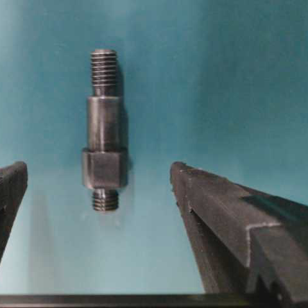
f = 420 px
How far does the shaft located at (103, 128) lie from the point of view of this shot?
5.7 inches.

